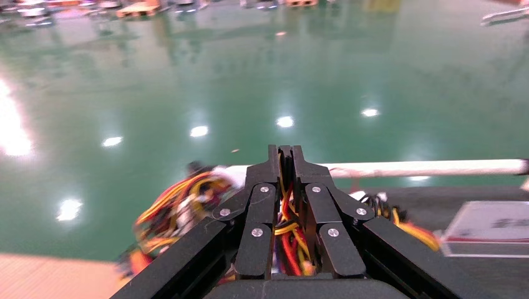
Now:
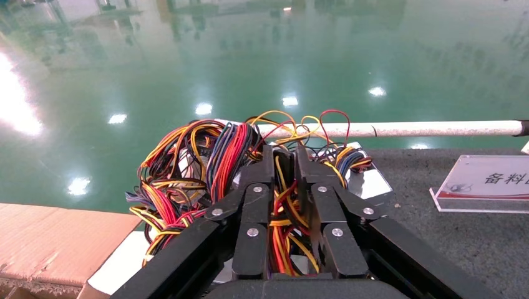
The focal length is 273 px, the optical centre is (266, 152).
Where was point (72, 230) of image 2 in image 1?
[63, 286]
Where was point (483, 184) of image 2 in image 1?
[490, 228]
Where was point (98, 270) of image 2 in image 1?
out of view
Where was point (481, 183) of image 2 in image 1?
[489, 227]
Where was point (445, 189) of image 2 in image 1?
[454, 233]
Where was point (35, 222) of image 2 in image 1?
[22, 277]
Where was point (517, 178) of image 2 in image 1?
[523, 222]
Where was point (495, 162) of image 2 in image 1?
[501, 207]
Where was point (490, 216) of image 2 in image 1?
[499, 261]
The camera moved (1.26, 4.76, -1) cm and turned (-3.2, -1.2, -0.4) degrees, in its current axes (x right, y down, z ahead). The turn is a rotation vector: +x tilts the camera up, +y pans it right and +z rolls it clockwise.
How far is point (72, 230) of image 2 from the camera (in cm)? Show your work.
Same point in image 1: (63, 286)
Lens distortion: small
With the camera's turn undone = (63, 286) rotated by (3.2, 1.2, 0.4) degrees = (76, 264)
Parallax in y = 264 - 230 = 34 px
Pixels from centre = 264 - 152 = 112 px
Depth = (focal length * move down - pixels from centre * move ahead) / parallax = (273 * 4.76 - 112 * (-1)) / 34 = (1299.48 - (-112)) / 34 = 1411.48 / 34 = 41.5 cm
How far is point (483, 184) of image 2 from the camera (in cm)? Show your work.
Same point in image 1: (490, 228)
Lens distortion: small
With the camera's turn undone = (490, 228) rotated by (3.2, 1.2, 0.4) degrees = (496, 215)
Parallax in y = 215 - 184 = 31 px
Pixels from centre = 215 - 152 = 63 px
Depth = (focal length * move down - pixels from centre * move ahead) / parallax = (273 * 4.76 - 63 * (-1)) / 31 = (1299.48 - (-63)) / 31 = 1362.48 / 31 = 44.0 cm
